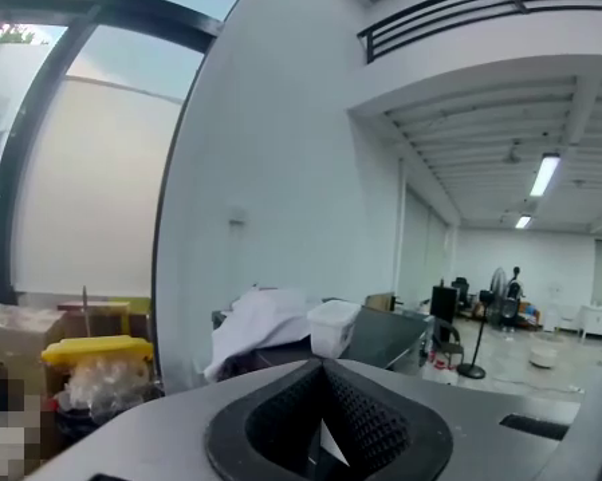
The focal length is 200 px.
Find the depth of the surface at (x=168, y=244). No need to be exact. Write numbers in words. eighty-five centimetres
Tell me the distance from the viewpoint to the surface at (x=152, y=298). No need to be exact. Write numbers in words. ninety centimetres
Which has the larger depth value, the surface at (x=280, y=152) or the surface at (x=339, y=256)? the surface at (x=339, y=256)
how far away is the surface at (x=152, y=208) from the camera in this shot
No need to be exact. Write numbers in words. one hundred three centimetres
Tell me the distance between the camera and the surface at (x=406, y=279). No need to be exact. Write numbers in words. two hundred ninety-eight centimetres
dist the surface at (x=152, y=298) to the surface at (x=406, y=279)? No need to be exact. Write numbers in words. three hundred twenty-five centimetres
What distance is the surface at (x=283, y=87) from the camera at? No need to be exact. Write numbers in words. one hundred twenty-two centimetres
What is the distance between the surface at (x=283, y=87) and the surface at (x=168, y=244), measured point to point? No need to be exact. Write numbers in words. one hundred twenty centimetres
